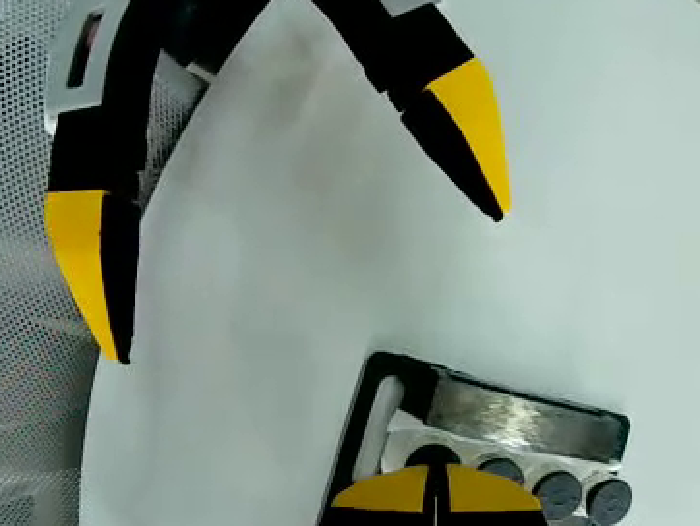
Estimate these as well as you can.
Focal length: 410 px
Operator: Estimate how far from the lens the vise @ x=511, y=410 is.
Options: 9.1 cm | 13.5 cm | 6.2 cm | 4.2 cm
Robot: 13.5 cm
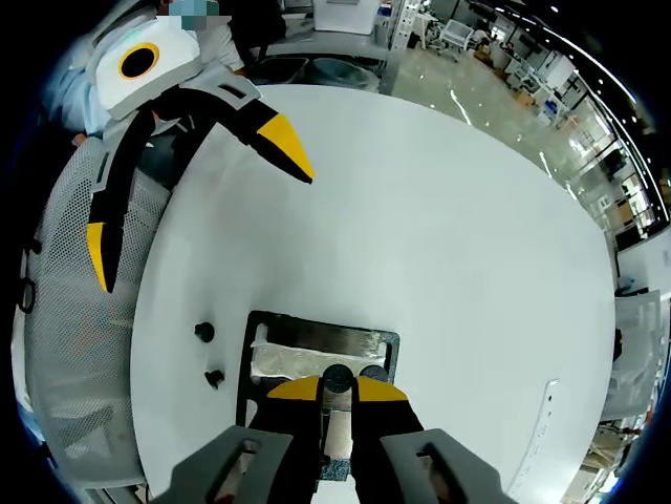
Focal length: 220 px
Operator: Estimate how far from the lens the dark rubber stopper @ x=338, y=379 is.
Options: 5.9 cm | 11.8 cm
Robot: 11.8 cm
